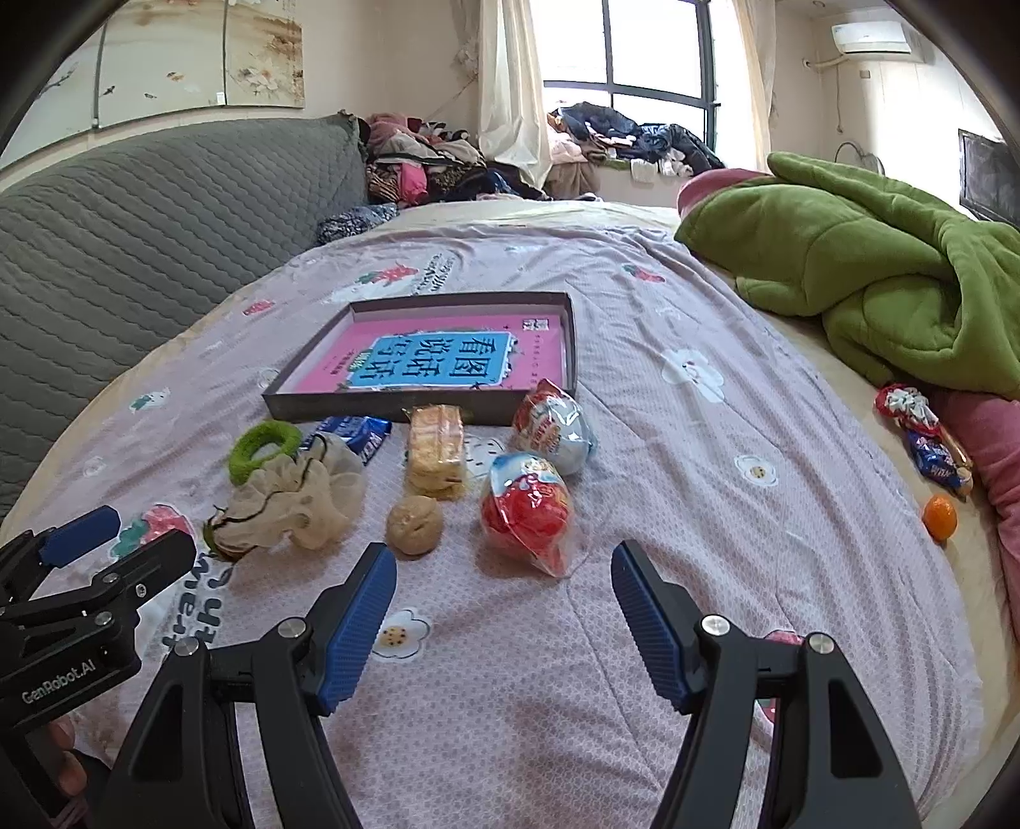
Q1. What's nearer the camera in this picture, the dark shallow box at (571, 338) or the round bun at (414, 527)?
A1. The round bun

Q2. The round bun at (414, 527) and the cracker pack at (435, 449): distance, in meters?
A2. Around 0.061 m

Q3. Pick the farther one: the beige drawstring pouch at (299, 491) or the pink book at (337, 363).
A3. The pink book

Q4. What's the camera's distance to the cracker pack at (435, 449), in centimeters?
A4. Around 25.1 cm

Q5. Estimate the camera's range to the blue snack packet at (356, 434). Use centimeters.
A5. Around 27.9 cm

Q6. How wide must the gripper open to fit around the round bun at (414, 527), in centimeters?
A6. Around 3.3 cm

